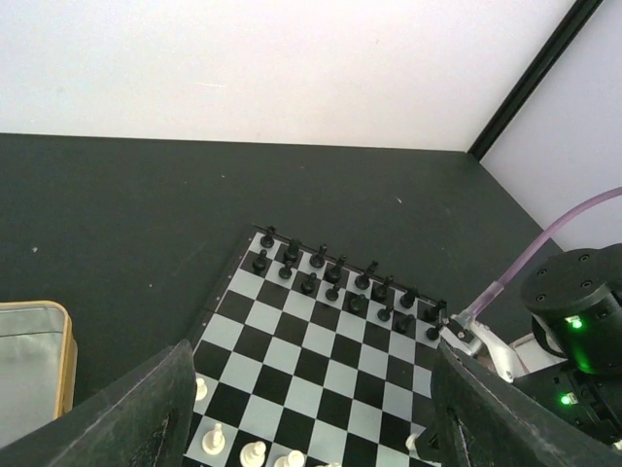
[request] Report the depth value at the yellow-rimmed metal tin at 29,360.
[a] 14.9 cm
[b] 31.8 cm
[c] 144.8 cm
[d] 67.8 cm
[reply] b
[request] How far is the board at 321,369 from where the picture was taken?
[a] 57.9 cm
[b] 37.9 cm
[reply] b
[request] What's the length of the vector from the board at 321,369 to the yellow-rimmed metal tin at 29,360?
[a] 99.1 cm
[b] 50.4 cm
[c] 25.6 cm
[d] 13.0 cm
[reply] c
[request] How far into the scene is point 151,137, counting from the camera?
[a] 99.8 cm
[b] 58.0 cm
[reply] b
